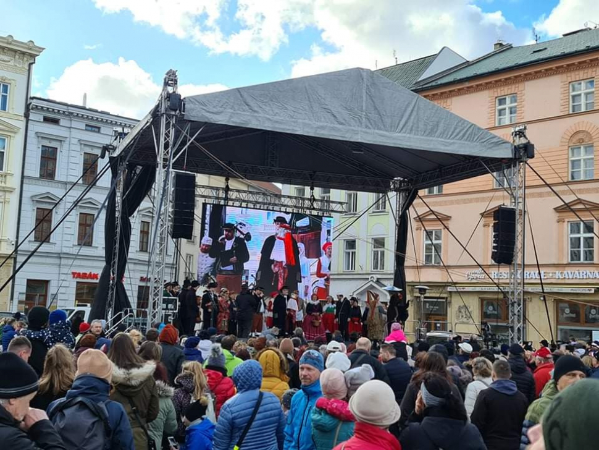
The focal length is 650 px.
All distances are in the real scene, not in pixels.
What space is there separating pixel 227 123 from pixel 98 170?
23395 mm

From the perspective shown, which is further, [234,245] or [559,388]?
[234,245]

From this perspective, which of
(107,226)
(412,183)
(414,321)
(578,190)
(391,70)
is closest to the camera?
(107,226)

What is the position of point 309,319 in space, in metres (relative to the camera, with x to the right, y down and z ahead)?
(0.28, 2.76, 18.98)

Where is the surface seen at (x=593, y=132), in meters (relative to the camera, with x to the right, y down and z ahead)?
(12.81, -4.03, 28.45)

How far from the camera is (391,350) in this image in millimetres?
7078

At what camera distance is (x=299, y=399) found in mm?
4836

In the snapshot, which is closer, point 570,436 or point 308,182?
point 570,436

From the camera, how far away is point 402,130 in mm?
15039

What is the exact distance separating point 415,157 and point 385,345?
11557 mm

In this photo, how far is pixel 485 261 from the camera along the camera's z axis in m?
31.4

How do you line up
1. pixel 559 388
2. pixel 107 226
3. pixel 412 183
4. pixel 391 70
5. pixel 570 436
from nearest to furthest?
pixel 570 436 → pixel 559 388 → pixel 107 226 → pixel 412 183 → pixel 391 70

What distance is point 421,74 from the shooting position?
120 ft

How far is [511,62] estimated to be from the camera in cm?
3272

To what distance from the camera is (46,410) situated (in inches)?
167

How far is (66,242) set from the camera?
108ft

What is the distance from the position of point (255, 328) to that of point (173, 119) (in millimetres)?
7098

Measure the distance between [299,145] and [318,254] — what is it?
352 cm

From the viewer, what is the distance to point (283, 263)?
63.7ft

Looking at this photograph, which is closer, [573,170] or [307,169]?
[307,169]

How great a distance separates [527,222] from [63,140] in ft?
76.4

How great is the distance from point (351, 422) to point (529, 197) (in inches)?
1116

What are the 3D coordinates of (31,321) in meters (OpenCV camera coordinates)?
(-2.54, 0.91, 6.17)
